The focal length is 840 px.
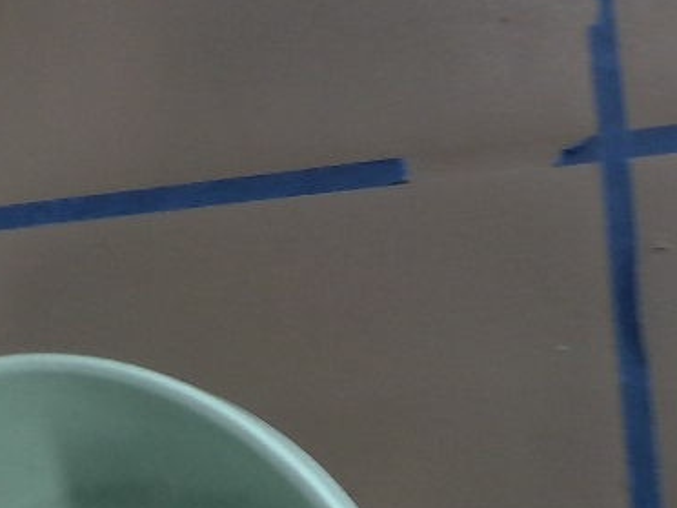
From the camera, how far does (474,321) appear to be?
0.291m

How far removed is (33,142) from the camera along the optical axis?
0.343m

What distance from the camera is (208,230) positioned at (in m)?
0.320

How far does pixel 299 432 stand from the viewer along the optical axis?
0.976 feet

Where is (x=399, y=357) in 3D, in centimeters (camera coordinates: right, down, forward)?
(2.1, 3.7, 29.5)

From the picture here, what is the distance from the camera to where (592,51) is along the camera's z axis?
299 mm

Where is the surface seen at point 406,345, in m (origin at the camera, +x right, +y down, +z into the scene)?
(0.024, 0.032, 0.295)

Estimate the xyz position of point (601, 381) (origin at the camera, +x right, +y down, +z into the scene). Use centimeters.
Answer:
(8.8, 4.3, 27.8)

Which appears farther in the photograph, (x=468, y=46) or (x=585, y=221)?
(x=468, y=46)

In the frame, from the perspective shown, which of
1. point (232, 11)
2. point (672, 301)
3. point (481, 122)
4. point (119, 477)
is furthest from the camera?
point (232, 11)

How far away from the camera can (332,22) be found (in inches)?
12.73

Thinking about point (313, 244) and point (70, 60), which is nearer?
point (313, 244)

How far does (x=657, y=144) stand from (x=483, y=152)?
0.196 feet

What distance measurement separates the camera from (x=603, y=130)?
0.293 m

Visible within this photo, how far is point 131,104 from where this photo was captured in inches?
13.24

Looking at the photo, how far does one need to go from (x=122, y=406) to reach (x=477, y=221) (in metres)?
0.152

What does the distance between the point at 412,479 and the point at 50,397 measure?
0.141 metres

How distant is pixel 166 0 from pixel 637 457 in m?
0.247

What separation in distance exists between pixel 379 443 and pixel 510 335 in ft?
0.193

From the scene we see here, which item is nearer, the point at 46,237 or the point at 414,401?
the point at 414,401

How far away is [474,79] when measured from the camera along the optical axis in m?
0.307

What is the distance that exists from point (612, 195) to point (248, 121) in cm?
13.7

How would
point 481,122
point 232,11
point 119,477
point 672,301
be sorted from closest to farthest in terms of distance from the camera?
1. point 119,477
2. point 672,301
3. point 481,122
4. point 232,11
